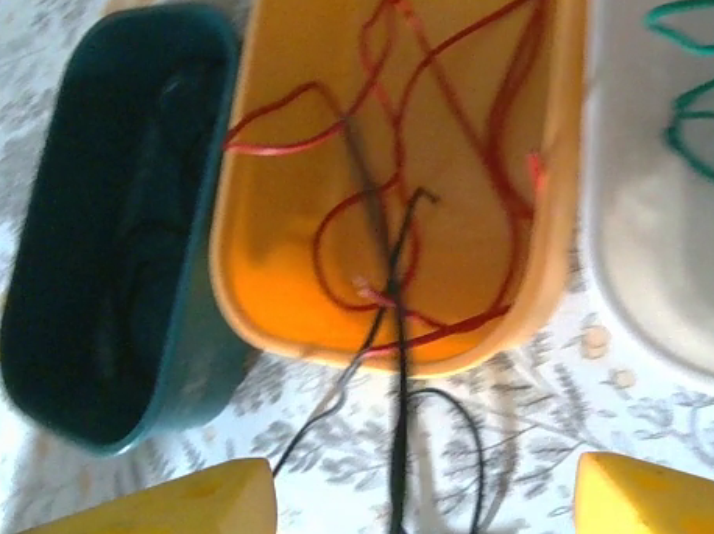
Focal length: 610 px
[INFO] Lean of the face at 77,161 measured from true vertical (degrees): 5
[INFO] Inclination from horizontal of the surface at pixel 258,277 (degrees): 82
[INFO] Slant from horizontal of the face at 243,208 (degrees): 83
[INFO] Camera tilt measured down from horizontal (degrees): 53
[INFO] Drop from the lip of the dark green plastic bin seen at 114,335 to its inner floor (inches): 2.5
